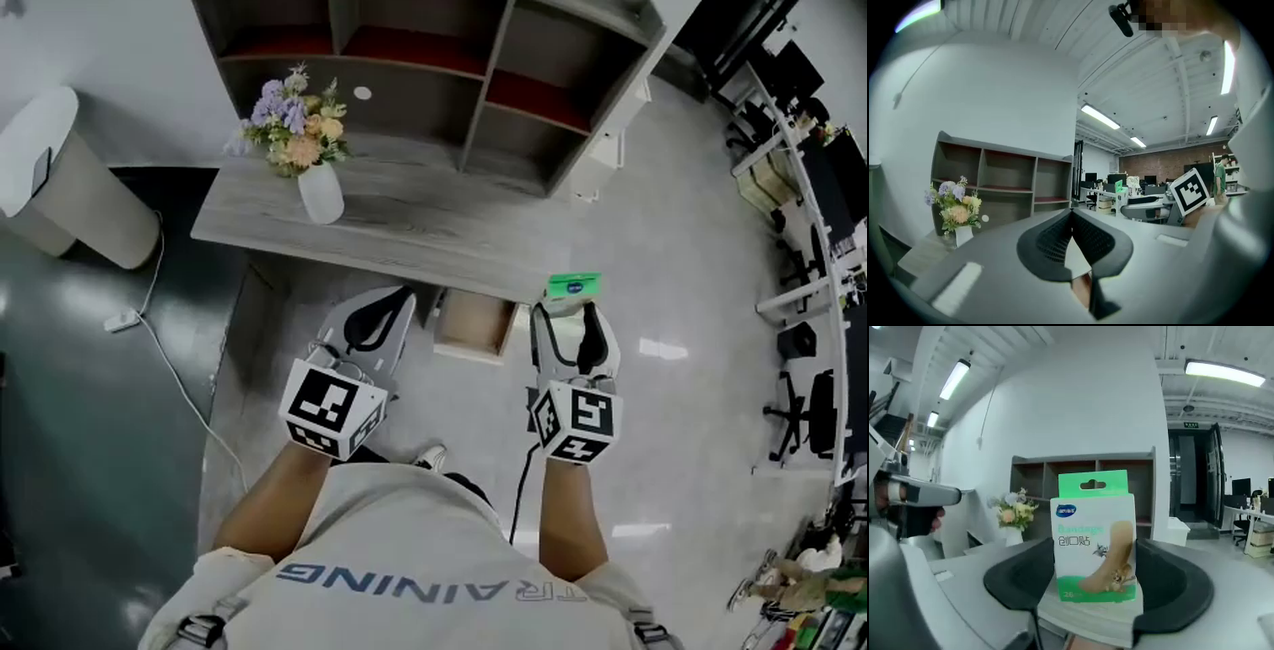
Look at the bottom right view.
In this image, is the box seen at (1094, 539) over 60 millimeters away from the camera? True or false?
true

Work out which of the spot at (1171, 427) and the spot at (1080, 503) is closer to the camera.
The spot at (1171, 427) and the spot at (1080, 503) differ in depth, and the closer of them is the spot at (1080, 503).

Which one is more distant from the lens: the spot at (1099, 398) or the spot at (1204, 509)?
Depth comparison of the spot at (1099, 398) and the spot at (1204, 509): the farther is the spot at (1204, 509).

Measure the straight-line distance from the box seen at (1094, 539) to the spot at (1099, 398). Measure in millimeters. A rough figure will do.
Taking depth into account, the box seen at (1094, 539) and the spot at (1099, 398) are 784 millimeters apart.

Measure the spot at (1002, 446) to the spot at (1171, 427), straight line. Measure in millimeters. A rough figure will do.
Going straight from the spot at (1002, 446) to the spot at (1171, 427) covers 3463 millimeters.

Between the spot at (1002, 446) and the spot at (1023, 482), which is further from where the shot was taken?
Of the spot at (1023, 482) and the spot at (1002, 446), the more remote from the camera is the spot at (1002, 446).

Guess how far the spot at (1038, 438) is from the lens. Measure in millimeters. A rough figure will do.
The spot at (1038, 438) lies at roughly 819 millimeters from the camera.

